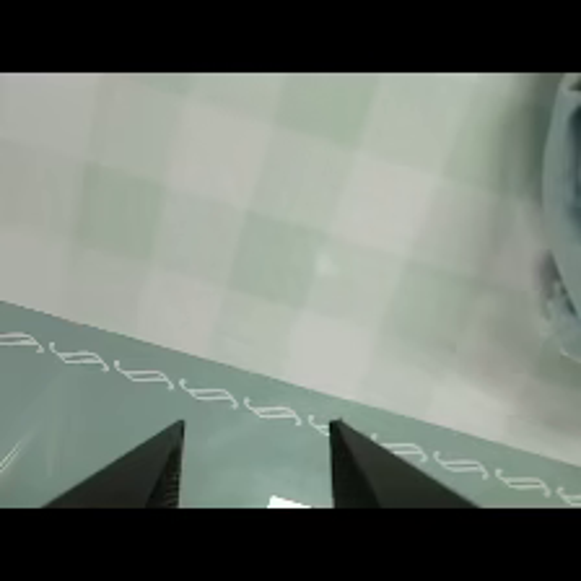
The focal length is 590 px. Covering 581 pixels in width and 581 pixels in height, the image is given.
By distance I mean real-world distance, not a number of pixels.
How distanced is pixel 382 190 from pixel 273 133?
0.060m

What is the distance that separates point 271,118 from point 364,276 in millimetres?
91

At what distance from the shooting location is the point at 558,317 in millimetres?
308

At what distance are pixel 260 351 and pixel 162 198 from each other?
0.095 metres

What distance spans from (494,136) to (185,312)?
17.4 centimetres

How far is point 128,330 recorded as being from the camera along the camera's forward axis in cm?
32.0

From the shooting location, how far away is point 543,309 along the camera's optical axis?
0.306m

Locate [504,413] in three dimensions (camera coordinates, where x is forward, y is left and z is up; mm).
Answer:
(324, -137, -49)

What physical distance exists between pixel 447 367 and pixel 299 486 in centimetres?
10.9

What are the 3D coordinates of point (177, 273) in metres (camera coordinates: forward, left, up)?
(0.308, 0.039, 0.026)

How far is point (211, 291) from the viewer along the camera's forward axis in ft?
1.018

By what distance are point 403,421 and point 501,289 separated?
8.7 centimetres

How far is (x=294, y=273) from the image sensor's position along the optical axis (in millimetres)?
305

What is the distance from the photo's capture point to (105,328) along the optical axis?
0.320m

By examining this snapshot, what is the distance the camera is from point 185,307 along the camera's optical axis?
0.314 m

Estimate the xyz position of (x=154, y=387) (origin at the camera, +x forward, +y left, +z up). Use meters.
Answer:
(0.331, 0.054, -0.036)

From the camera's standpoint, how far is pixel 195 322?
31.7 centimetres

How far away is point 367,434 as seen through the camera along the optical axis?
0.331 meters
